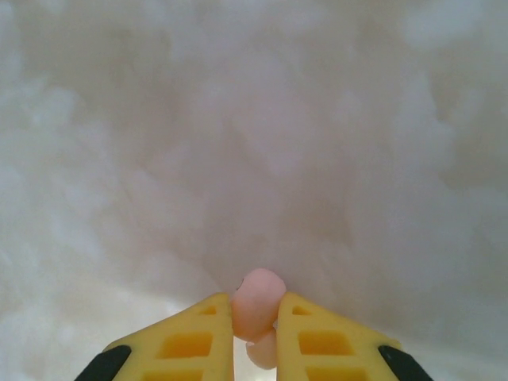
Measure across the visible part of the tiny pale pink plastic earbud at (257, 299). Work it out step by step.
True size ~ 2.1 cm
Opposite edges: (240, 338), (270, 272)
Apparent size = sqrt((270 - 240)**2 + (338 - 272)**2) = 72 px
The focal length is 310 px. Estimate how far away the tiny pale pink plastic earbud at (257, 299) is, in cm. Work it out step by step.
Distance from the camera = focal length * true size / apparent size = 310 * 2.1 / 72 = 9.0 cm
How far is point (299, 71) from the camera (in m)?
0.09
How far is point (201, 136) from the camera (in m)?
0.10
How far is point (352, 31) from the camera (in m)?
0.09
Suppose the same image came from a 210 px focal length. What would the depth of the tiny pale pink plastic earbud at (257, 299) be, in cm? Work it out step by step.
Distance from the camera = focal length * true size / apparent size = 210 * 2.1 / 72 = 6.1 cm
